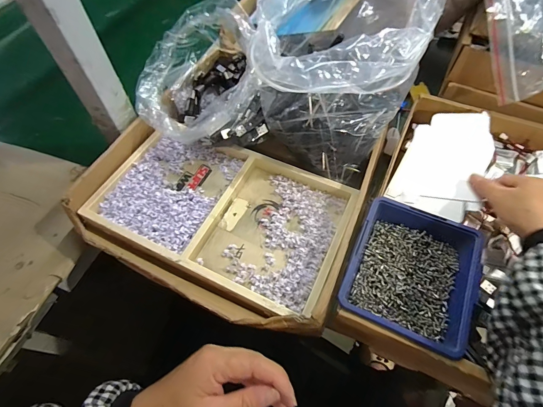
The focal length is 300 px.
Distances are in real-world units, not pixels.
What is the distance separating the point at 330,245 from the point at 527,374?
20.4 cm

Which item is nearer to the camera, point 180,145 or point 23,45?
point 180,145

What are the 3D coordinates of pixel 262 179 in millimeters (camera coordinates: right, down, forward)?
(-13, -35, 452)

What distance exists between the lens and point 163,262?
0.373 metres

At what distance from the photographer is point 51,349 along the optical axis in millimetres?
514

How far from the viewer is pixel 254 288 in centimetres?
36.0

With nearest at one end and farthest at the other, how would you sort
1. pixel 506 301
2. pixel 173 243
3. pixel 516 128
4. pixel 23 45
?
pixel 506 301 < pixel 173 243 < pixel 516 128 < pixel 23 45

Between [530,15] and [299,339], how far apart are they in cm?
72.5

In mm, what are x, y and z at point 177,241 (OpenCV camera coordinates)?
(-121, 49, 392)

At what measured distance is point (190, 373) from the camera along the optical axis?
24.4cm

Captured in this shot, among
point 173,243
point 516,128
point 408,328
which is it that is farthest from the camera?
point 516,128

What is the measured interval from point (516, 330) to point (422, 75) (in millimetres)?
672

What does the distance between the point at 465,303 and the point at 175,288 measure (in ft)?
1.009

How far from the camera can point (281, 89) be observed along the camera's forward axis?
0.354m

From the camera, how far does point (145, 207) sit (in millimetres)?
418

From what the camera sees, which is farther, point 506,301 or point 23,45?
point 23,45

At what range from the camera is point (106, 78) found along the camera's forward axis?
384 mm

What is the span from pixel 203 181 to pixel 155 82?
16.4 cm

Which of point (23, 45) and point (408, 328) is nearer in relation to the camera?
point (408, 328)

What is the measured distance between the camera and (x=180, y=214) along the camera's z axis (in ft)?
1.351

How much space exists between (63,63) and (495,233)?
1.874 feet

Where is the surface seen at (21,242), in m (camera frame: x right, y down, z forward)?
(-0.340, 0.053, 0.414)

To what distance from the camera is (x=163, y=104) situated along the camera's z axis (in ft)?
1.503
